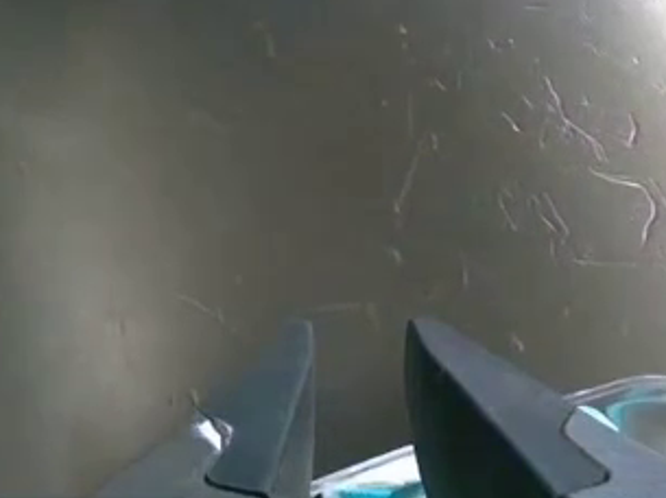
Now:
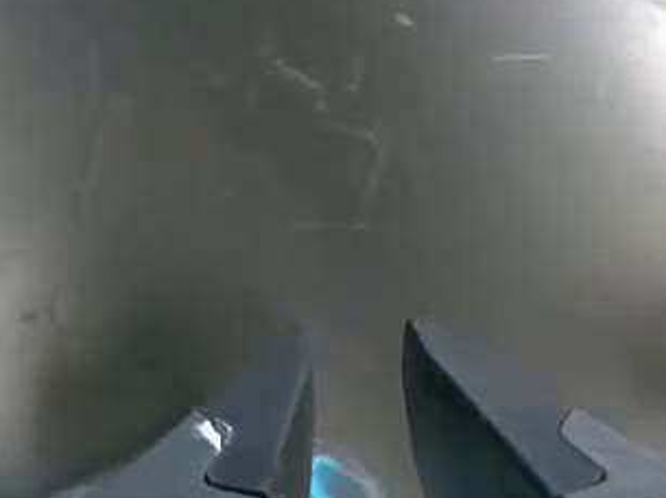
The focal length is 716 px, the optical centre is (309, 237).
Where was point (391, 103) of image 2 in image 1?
[664, 163]
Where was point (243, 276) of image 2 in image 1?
[533, 297]
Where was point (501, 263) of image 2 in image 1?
out of view
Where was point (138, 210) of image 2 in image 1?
[447, 230]
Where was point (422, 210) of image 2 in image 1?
out of view
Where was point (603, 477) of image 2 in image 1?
on the gripper
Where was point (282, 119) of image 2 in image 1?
[570, 166]
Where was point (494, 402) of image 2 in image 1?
on the gripper
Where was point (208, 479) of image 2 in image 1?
on the gripper
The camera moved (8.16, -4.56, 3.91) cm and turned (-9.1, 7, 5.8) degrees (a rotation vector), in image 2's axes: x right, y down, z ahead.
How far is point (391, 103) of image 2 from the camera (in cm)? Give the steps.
In image 1: (664, 163)
Lens distortion: small
With the camera's turn undone = (664, 163) rotated by (9.1, -7, -5.8) degrees = (556, 21)
Disparity in x = 556 − 391 = 165 px
Pixels from centre = 556 − 309 = 247 px
Depth = (focal length × move right − pixels from centre × move ahead) ÷ disparity = (716 × 8.16 − 247 × 3.91) ÷ 165 = (5842.56 − 965.77) ÷ 165 = 4876.79 ÷ 165 = 29.6 cm
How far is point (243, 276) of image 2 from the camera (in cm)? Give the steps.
In image 1: (533, 297)
Lens distortion: small
With the camera's turn undone = (533, 297) rotated by (9.1, -7, -5.8) degrees = (439, 165)
Disparity in x = 439 − 243 = 196 px
Pixels from centre = 439 − 309 = 130 px
Depth = (focal length × move right − pixels from centre × move ahead) ÷ disparity = (716 × 8.16 − 130 × 3.91) ÷ 196 = (5842.56 − 508.3) ÷ 196 = 5334.26 ÷ 196 = 27.2 cm
